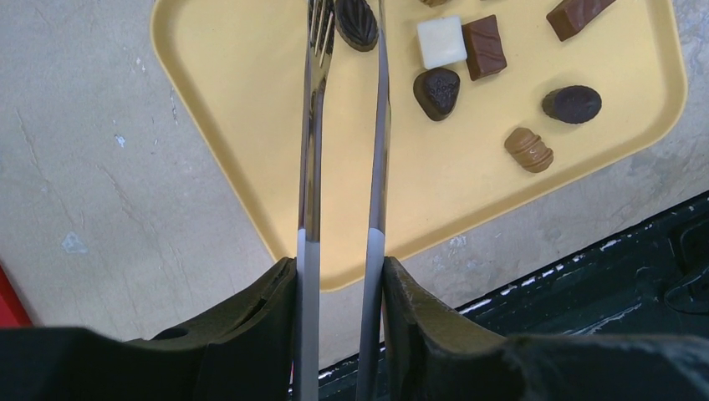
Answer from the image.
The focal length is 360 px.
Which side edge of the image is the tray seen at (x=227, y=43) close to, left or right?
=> left
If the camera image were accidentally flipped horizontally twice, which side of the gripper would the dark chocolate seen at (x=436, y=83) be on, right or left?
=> right
